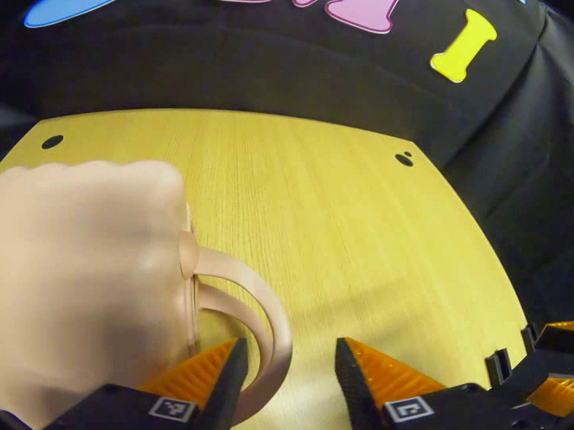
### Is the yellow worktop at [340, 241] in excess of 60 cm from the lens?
no

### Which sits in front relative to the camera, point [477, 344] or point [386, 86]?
point [477, 344]

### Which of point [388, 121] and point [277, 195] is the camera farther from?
point [388, 121]

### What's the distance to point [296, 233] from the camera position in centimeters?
35.6 cm

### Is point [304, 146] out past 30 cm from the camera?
yes

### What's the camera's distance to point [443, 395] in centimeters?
6.0 cm

